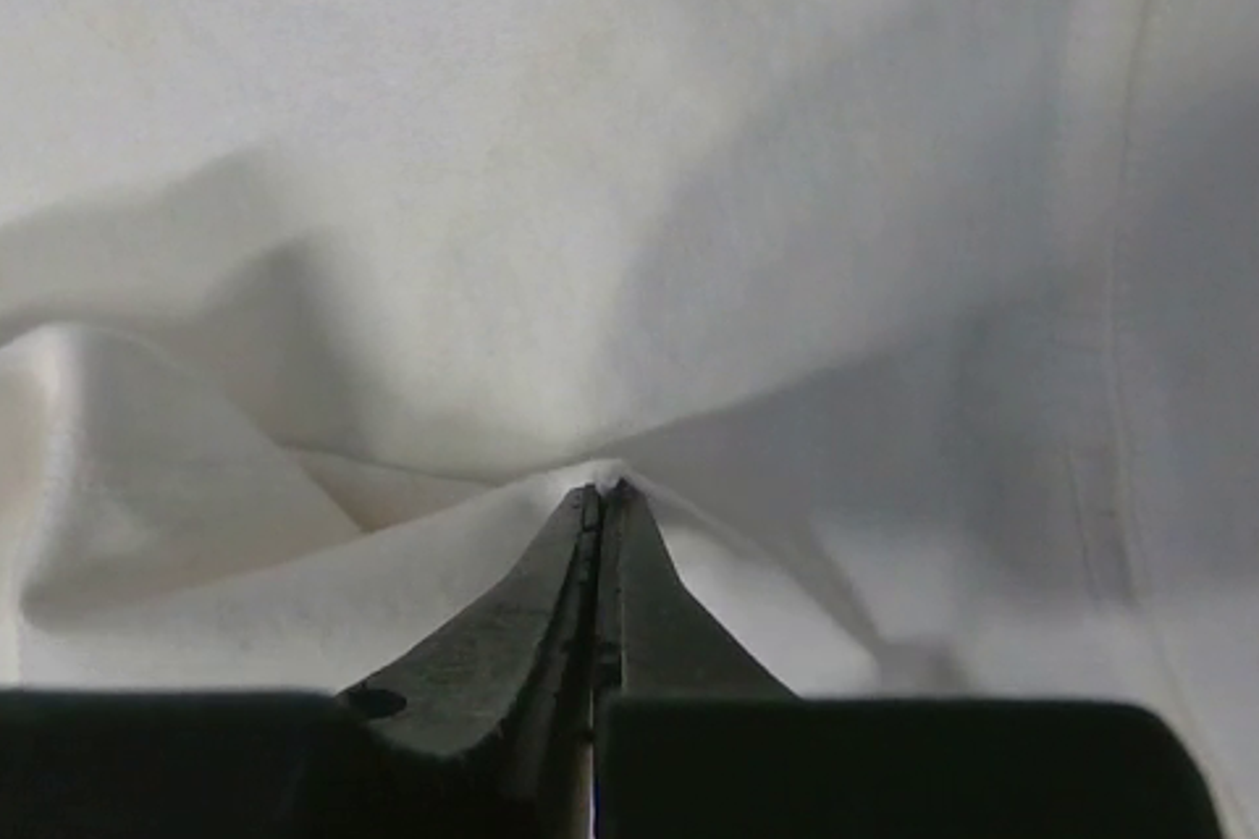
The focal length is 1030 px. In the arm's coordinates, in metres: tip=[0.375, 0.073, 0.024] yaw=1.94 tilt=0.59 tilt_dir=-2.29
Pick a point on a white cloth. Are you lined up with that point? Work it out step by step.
White cloth: pixel (817, 145)
Going straight down, the gripper lands at: (629, 484)
Offset right in the picture ≈ 0.026 m
Offset up in the picture ≈ 0.052 m
Picture right, in the arm's axes = (cos(yaw), sin(yaw)) = (cos(1.94), sin(1.94)) = (-0.361, 0.933)
Picture up, in the arm's axes = (-sin(yaw), cos(yaw)) = (-0.933, -0.361)
Move = offset right × picture right + offset up × picture up = 0.026 × (-0.361, 0.933) + 0.052 × (-0.933, -0.361) = (-0.058, 0.005) m
Target = tip + move = (0.375, 0.073) + (-0.058, 0.005) = (0.317, 0.078) m
Length of the move = √((-0.058)² + 0.005²) = 0.058 m
Lined up (within 0.02 m)? 0.058 ≥ 0.02, so no
